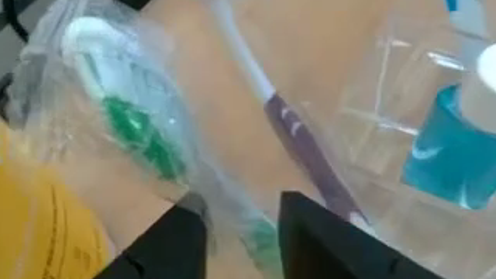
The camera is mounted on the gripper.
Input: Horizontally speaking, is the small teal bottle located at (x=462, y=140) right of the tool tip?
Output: Yep
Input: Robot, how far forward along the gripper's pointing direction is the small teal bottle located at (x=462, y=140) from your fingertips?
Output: It's 6.6 centimeters.
